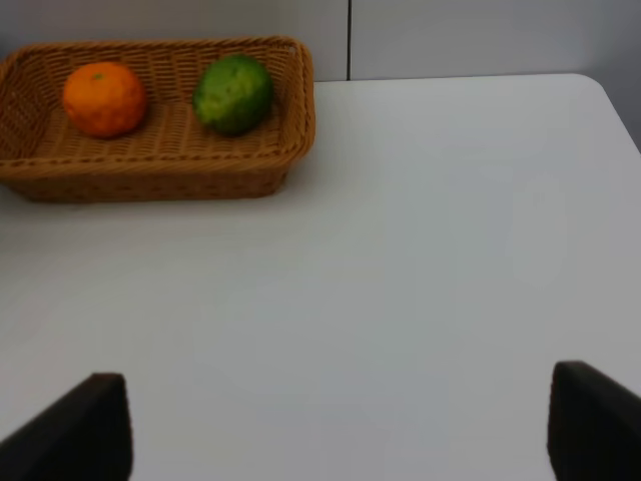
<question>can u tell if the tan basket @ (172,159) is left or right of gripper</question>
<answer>left</answer>
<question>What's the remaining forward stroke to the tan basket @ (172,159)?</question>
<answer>38.1 centimeters</answer>
